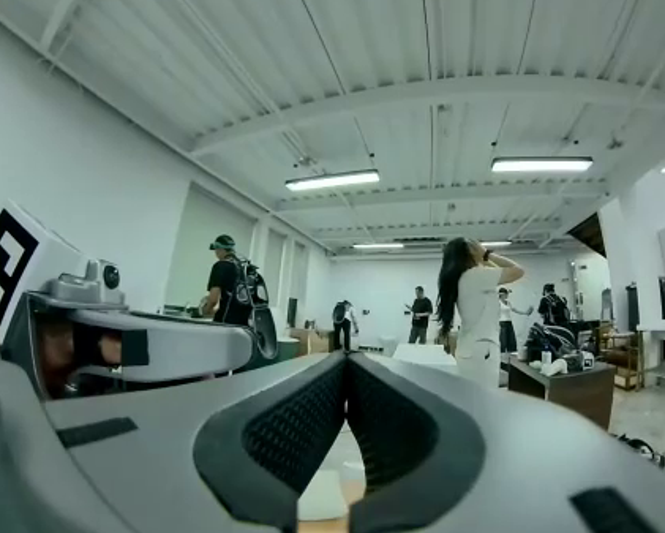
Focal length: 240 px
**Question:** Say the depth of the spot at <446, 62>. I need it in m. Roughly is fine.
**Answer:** 1.23 meters

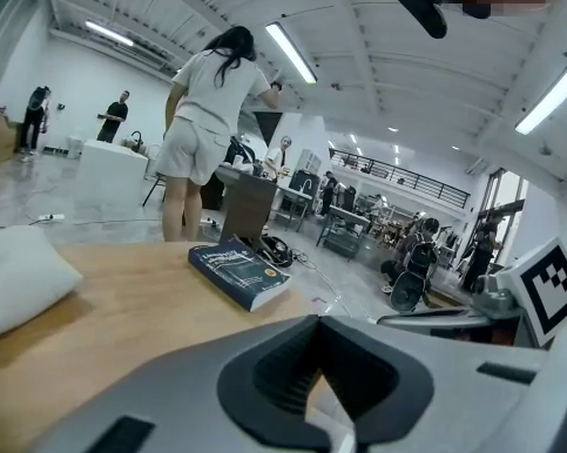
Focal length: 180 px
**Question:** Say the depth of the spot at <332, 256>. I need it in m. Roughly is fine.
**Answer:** 2.77 meters

